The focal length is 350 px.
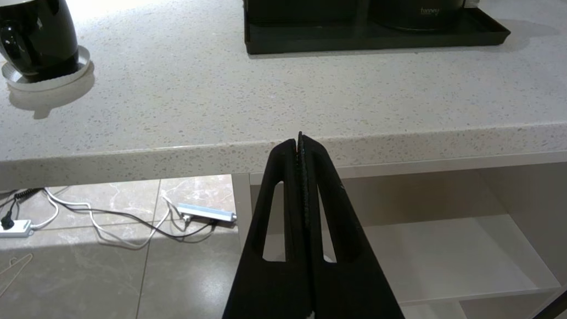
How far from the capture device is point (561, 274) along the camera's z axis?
2.233 ft

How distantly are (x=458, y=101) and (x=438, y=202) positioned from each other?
479 mm

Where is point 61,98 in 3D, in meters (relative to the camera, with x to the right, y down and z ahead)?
(-0.226, -0.062, 0.354)

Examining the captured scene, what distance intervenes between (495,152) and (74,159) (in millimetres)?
399

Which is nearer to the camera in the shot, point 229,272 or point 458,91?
point 458,91

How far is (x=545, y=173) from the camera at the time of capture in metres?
0.691

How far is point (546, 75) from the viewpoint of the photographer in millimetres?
429

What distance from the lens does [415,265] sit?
0.696 metres

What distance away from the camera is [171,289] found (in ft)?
3.753

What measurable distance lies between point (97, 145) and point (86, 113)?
0.167ft

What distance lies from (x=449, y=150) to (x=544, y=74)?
0.612ft

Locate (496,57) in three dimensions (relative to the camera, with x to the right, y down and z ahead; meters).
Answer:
(0.268, -0.127, 0.459)

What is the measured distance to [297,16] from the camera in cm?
52.1

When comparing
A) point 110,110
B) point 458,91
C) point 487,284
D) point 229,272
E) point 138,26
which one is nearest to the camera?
point 110,110

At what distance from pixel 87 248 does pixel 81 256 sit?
0.099 ft

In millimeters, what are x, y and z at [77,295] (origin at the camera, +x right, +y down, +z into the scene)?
(-661, 438, 1110)

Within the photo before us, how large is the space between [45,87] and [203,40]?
18.6 cm

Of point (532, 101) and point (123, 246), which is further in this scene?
point (123, 246)

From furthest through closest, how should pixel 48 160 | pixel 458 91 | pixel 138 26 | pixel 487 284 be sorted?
pixel 487 284, pixel 138 26, pixel 458 91, pixel 48 160

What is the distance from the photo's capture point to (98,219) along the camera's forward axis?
51.96 inches

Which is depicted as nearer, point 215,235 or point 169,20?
point 169,20

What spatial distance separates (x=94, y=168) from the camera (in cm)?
31.2

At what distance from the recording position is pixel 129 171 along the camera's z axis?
1.048 ft
